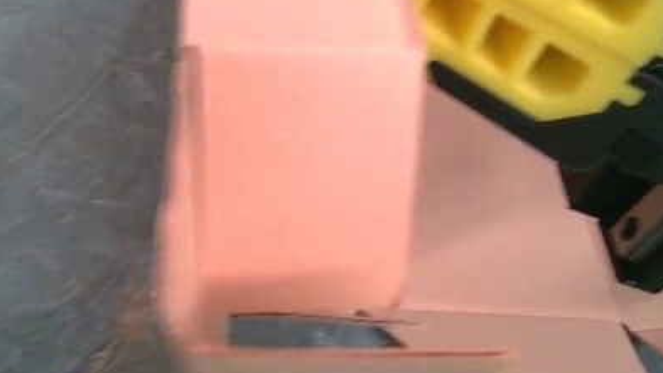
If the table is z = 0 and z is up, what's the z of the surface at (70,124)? 0.0 cm
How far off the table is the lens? 16.8 cm
